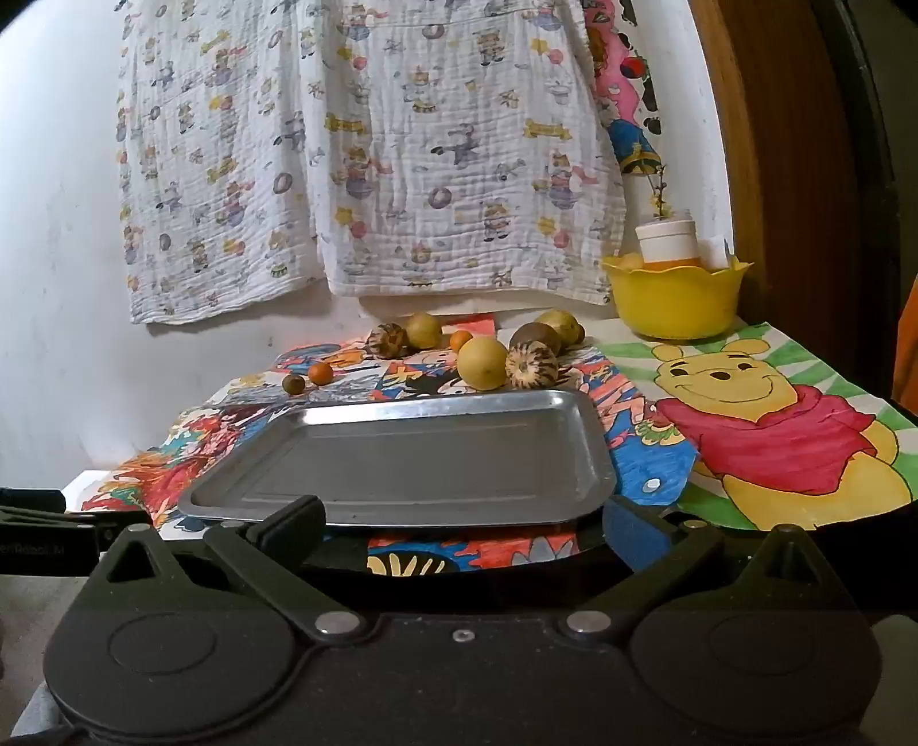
If this photo were mirrored horizontally, would the small brown fruit at pixel <294, 384> appear to the right or left of the striped brown fruit at pixel <531, 361>?
right
In this frame rotated by 180 degrees, is the small brown fruit at pixel <294, 384> to the right or left of the striped brown fruit at pixel <531, 361>?
right
